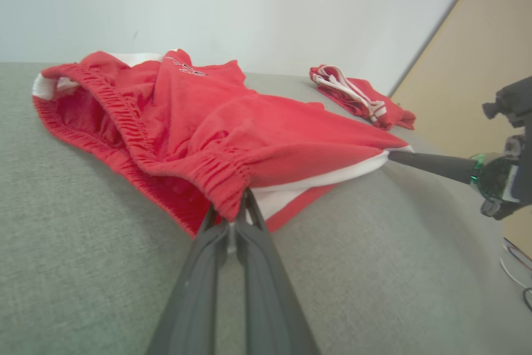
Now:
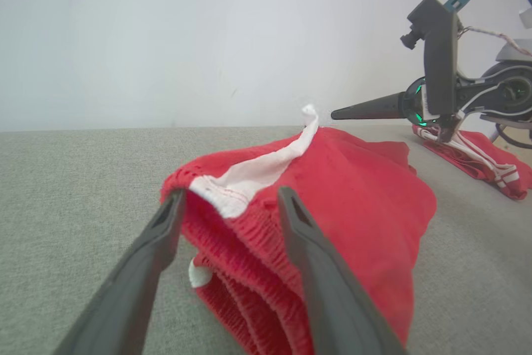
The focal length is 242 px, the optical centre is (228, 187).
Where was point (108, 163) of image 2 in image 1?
out of view
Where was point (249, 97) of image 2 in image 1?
[154, 39]
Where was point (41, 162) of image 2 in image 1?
out of view
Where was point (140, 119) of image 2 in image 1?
[25, 59]
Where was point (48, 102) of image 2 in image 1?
out of view
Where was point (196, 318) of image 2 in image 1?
[48, 215]
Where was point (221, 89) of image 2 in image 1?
[120, 28]
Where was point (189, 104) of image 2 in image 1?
[83, 43]
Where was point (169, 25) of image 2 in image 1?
out of view
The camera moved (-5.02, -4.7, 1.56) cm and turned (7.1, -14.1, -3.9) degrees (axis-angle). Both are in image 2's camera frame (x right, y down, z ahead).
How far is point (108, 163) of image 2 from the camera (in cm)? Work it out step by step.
Match in image 1: out of view, so can't triangulate
Estimated depth ~ 23.6 cm
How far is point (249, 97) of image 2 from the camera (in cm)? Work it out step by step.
Match in image 1: (154, 39)
Lens distortion: small
Corrected for the turn = (154, 39) rotated by (-7.1, 14.1, 3.9) degrees = (226, 80)
Parallax in x = 226 - 249 = -23 px
Pixels from centre = 226 - 228 = -2 px
Depth = (focal length * move right - pixels from centre * move ahead) / parallax = (242 * (-5.02) - (-2) * 1.56) / (-23) = (-1214.84 - (-3.12)) / (-23) = -1211.72 / (-23) = 52.7 cm
